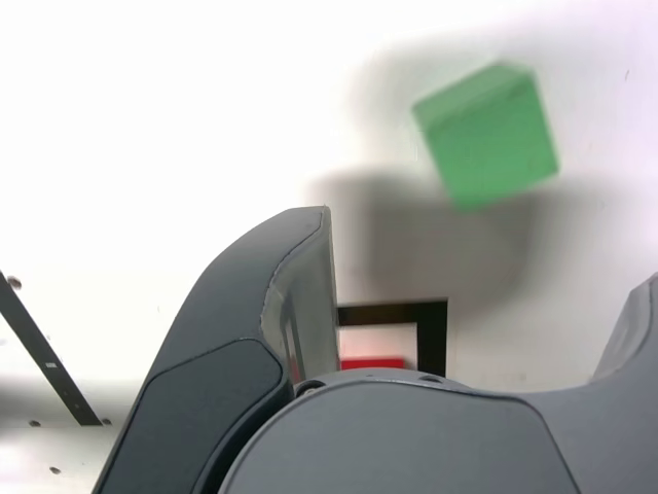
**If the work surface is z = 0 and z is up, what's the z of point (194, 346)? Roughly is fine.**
5 inches

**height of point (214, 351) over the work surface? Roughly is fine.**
5 inches

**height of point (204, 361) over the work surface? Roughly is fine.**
5 inches

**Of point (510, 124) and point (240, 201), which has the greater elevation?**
Point (510, 124)

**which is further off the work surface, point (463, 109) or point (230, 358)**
Point (230, 358)

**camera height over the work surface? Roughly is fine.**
7 inches

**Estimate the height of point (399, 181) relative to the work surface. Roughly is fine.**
0 inches

